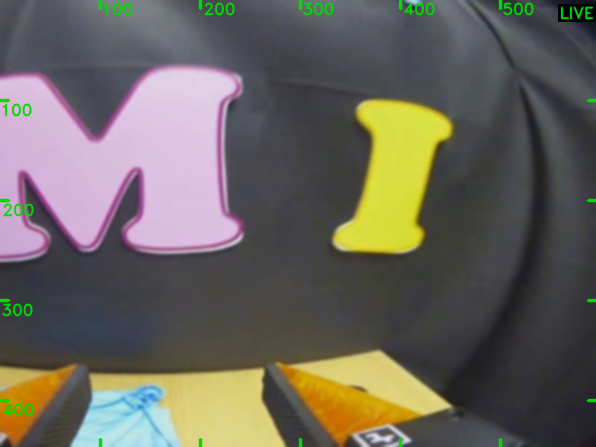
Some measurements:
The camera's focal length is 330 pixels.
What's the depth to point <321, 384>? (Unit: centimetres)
Somewhere near 12.4 centimeters.
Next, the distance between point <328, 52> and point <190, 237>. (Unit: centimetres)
Estimated: 34.0 centimeters.
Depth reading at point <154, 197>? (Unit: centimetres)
Depth: 34.8 centimeters.
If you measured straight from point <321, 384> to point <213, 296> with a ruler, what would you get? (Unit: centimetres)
That's roughly 33.4 centimeters.
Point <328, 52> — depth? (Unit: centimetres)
That's 37.3 centimeters.
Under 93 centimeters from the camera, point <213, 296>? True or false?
True
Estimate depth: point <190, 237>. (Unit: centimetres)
The depth is 38.4 centimeters.
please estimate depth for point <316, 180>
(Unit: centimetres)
That's 42.4 centimeters.
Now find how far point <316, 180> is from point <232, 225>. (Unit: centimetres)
About 12.9 centimeters, straight-line.
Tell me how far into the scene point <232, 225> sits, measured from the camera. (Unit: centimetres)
Depth: 40.0 centimeters.
